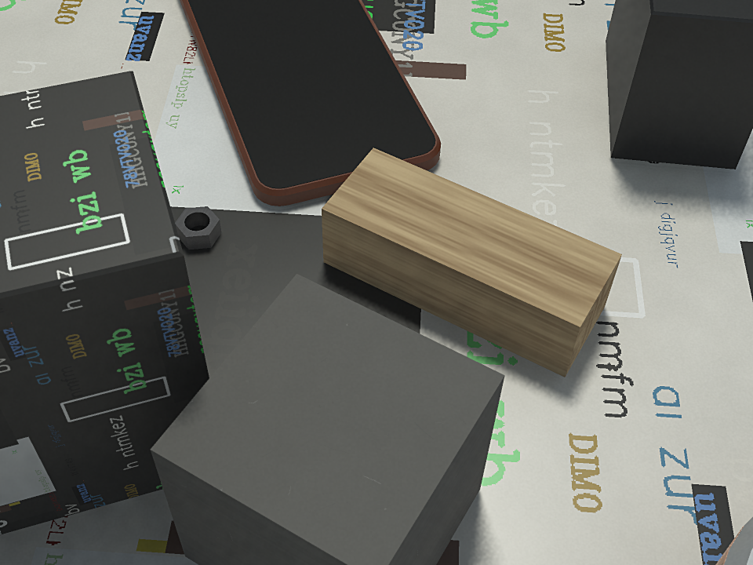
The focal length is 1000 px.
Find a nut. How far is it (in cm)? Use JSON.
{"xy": [198, 220], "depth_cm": 33.8}
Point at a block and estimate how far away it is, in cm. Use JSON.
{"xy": [468, 259], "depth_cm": 29.9}
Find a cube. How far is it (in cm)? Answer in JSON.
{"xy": [329, 441], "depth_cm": 22.3}
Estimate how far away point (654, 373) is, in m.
0.306
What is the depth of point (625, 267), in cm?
33.2
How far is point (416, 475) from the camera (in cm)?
21.9
